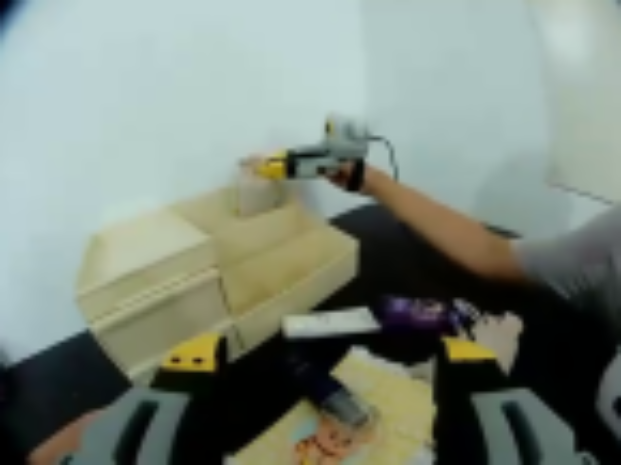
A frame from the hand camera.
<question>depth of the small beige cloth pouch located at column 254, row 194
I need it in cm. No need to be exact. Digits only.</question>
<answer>40</answer>
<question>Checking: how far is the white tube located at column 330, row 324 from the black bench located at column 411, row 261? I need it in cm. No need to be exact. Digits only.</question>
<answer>22</answer>
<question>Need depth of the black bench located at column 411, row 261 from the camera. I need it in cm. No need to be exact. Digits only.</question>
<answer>41</answer>
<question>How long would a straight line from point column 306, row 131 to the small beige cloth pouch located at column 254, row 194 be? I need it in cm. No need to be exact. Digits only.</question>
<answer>22</answer>
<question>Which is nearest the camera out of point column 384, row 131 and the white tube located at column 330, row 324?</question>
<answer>white tube located at column 330, row 324</answer>
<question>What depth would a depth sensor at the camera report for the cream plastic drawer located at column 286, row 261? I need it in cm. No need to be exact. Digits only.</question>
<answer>35</answer>
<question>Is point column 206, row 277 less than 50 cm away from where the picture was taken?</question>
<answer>Yes.</answer>
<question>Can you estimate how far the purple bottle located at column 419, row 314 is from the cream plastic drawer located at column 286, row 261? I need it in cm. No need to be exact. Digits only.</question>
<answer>20</answer>
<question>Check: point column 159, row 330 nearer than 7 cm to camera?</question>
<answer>No.</answer>
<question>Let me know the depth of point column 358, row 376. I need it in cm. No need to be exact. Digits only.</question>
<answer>19</answer>
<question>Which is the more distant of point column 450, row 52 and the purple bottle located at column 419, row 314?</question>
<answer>point column 450, row 52</answer>
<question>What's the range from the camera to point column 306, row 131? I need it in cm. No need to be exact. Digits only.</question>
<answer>52</answer>
